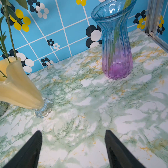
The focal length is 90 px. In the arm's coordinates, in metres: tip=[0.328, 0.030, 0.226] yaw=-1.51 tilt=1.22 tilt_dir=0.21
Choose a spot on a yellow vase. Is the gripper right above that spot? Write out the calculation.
Yellow vase: pixel (13, 90)
Where the gripper would land: (102, 158)
Gap right in the picture ≈ -0.189 m
Gap up in the picture ≈ 0.130 m
Picture right, in the arm's axes = (cos(yaw), sin(yaw)) = (cos(-1.51), sin(-1.51)) = (0.061, -0.998)
Picture up, in the arm's axes = (-sin(yaw), cos(yaw)) = (0.998, 0.061)
Move = gap right × picture right + gap up × picture up = -0.189 × (0.061, -0.998) + 0.130 × (0.998, 0.061) = (0.118, 0.197) m
New position = tip + move = (0.328, 0.030) + (0.118, 0.197) = (0.446, 0.227) m
Length of the move = √(0.118² + 0.197²) = 0.230 m
Lined up (within 0.02 m)? 0.230 ≥ 0.02, so no
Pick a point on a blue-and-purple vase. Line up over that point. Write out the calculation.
Blue-and-purple vase: pixel (117, 58)
Where the gripper would land: (102, 158)
Gap right in the picture ≈ 0.108 m
Gap up in the picture ≈ 0.235 m
Picture right, in the arm's axes = (cos(yaw), sin(yaw)) = (cos(-1.51), sin(-1.51)) = (0.061, -0.998)
Picture up, in the arm's axes = (-sin(yaw), cos(yaw)) = (0.998, 0.061)
Move = gap right × picture right + gap up × picture up = 0.108 × (0.061, -0.998) + 0.235 × (0.998, 0.061) = (0.241, -0.093) m
New position = tip + move = (0.328, 0.030) + (0.241, -0.093) = (0.569, -0.063) m
Length of the move = √(0.241² + (-0.093)²) = 0.258 m
Lined up to begin with (within 0.02 m)? 0.258 ≥ 0.02, so no
